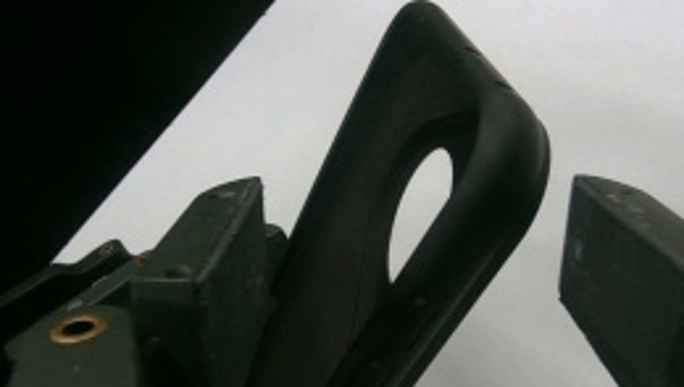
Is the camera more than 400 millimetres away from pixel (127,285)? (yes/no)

No

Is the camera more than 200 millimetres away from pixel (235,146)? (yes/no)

Yes

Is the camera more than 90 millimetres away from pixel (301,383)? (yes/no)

Yes

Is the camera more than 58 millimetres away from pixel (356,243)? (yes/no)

Yes

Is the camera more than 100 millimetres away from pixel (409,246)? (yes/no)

Yes

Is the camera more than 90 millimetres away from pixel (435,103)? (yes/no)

Yes

